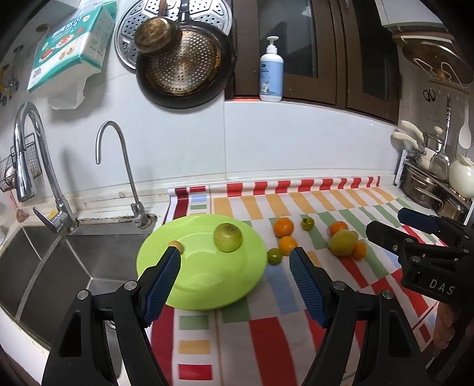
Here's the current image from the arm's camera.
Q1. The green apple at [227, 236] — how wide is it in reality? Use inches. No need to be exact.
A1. 2 in.

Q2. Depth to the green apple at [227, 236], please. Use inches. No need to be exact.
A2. 11 in.

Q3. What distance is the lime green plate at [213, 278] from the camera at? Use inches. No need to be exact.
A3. 10 in.

